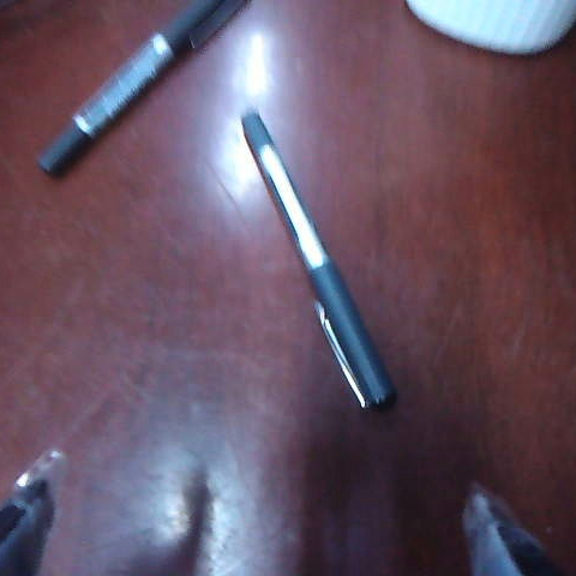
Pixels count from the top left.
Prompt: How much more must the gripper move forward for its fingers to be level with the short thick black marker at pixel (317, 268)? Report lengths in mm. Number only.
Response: 123

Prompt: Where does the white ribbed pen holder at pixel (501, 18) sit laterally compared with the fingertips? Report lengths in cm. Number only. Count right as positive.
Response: 9.0

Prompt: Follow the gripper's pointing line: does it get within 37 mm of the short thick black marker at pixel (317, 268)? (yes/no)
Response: yes

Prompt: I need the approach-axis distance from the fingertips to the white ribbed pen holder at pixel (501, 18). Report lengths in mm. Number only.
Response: 205

